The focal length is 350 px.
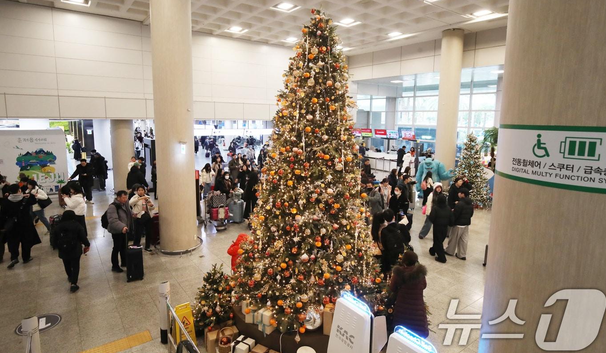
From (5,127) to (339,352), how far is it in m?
17.1

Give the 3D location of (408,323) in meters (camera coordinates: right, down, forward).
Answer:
(1.21, 1.68, 4.04)

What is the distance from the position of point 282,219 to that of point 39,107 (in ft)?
32.9

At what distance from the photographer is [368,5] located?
10.5 m

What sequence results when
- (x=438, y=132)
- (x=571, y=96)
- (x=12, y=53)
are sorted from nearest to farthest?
(x=571, y=96), (x=12, y=53), (x=438, y=132)

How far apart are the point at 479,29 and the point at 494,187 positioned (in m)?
12.4

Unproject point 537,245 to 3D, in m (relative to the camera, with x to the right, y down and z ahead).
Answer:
(1.35, 0.40, 2.03)

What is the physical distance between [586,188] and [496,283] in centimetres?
87

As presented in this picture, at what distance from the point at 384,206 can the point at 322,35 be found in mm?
5981

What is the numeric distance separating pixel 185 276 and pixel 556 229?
622 centimetres

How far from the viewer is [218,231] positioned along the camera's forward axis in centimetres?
956

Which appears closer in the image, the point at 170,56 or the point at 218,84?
the point at 170,56

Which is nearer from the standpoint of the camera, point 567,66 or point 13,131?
point 567,66

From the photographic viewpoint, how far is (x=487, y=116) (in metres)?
17.4

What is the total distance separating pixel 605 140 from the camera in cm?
169

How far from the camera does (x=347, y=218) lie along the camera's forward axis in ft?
15.0

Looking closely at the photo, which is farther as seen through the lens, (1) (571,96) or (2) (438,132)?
(2) (438,132)

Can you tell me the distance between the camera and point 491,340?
238 centimetres

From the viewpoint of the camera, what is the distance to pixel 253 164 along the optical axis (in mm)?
14438

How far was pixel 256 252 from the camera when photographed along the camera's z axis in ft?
15.3

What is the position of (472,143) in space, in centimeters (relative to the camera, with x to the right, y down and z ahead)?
(577, -113, 1205)

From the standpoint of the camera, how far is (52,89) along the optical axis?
10.7 metres

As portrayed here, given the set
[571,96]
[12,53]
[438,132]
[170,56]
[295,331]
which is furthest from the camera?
[438,132]
